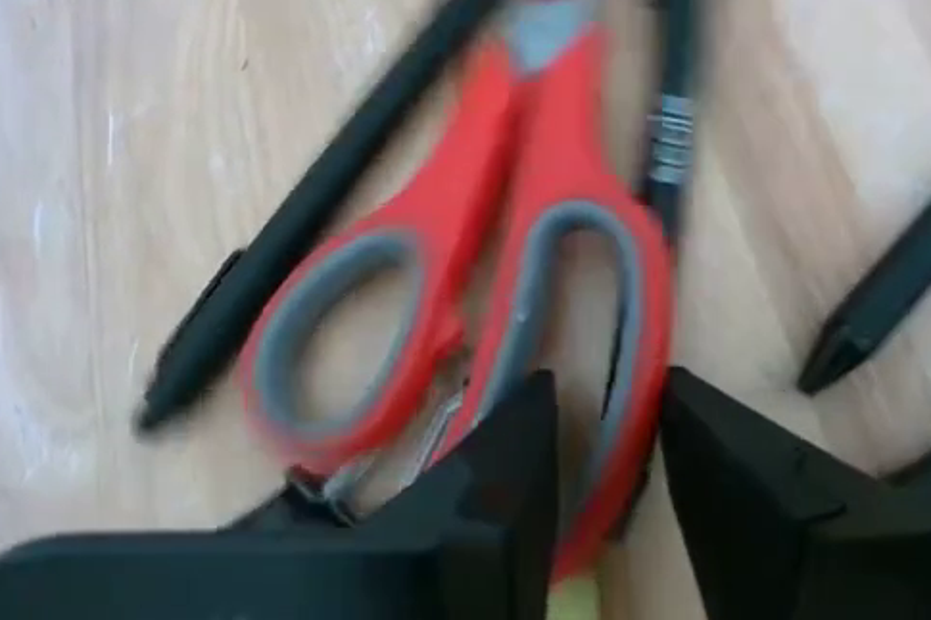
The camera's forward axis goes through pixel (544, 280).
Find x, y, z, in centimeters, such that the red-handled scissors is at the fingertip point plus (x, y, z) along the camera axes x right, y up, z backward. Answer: (-1.4, 4.4, 0.1)
